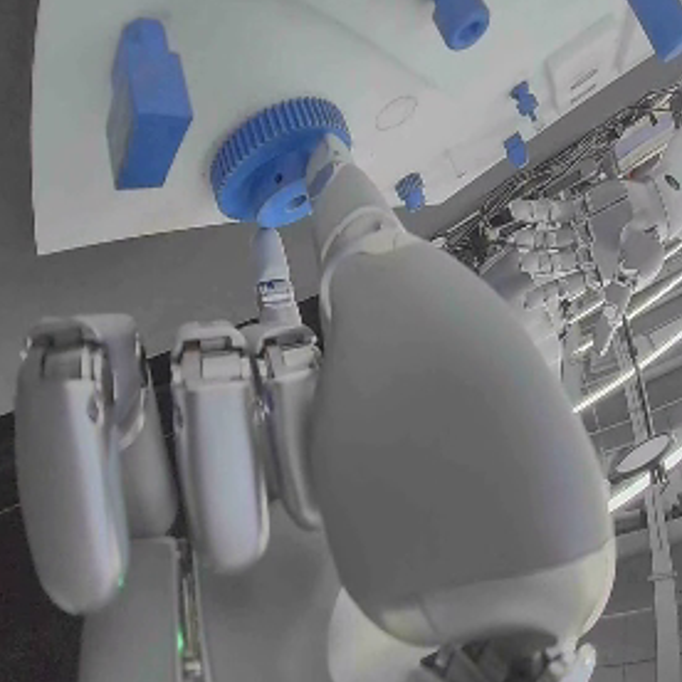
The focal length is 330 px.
### please estimate depth for the spot at pixel (478, 132)
In cm, please. Return JSON.
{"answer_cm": 21.2}

### Could you estimate how far the blue toothed wheel at (275, 161) is from the camera, in cm? Return JSON.
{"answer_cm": 11.3}

### How far into the scene is the spot at pixel (218, 154), counting from the camera, in cm? Return JSON.
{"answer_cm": 11.0}

### From the camera's point of view, is the spot at pixel (406, 16) or the spot at pixel (193, 179) farther away? Return JSON.
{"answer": "spot at pixel (193, 179)"}

### State how much farther from the camera the spot at pixel (154, 213) is than the spot at pixel (285, 13). In cm, please. Return JSON.
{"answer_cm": 5.5}

### What is the depth value of the spot at pixel (228, 253), in cm? Return JSON.
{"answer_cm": 22.4}

